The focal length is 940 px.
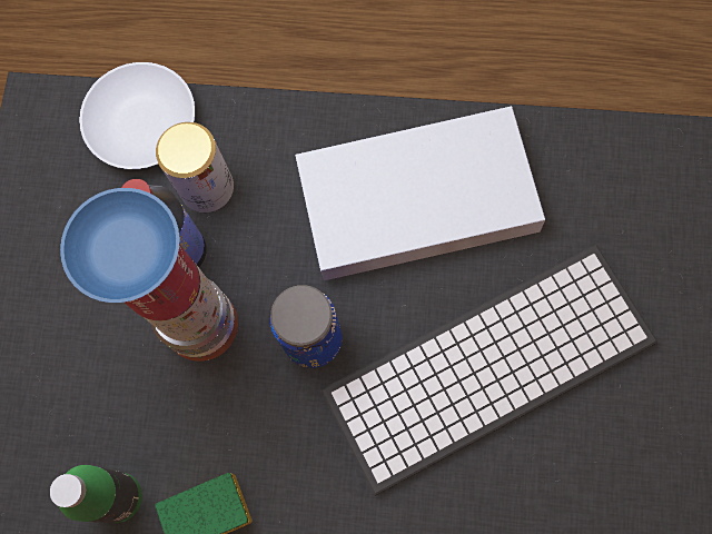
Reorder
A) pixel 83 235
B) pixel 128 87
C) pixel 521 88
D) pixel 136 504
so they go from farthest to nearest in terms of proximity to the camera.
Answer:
1. pixel 521 88
2. pixel 128 87
3. pixel 136 504
4. pixel 83 235

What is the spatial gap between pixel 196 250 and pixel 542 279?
396 mm

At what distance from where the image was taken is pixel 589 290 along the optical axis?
1057 millimetres

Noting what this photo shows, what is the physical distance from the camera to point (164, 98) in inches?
45.74

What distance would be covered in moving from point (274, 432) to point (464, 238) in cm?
30.5

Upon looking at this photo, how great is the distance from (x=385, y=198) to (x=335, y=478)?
1.047 ft

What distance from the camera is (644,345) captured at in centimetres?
104.0

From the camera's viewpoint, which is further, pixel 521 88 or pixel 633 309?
pixel 521 88

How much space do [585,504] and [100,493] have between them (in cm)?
50.8

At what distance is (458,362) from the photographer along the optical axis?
3.430 ft

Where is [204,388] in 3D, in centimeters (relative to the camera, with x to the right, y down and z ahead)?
(-17.3, 13.9, 106.5)

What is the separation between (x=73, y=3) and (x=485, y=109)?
130.4cm

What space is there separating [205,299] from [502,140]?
393mm

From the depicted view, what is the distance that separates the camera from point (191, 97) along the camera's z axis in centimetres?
113.1

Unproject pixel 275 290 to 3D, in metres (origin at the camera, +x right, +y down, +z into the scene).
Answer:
(-0.094, 0.028, 1.093)

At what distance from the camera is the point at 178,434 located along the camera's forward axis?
1.05 metres

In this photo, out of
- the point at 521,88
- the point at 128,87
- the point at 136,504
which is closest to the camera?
the point at 136,504

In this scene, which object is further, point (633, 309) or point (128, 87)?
point (128, 87)

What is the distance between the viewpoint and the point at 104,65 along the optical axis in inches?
80.84

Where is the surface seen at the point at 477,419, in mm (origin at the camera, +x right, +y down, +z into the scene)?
(133, 167, 1024)

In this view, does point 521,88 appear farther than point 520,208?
Yes

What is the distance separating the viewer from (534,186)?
1065 millimetres

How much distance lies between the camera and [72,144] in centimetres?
115.8
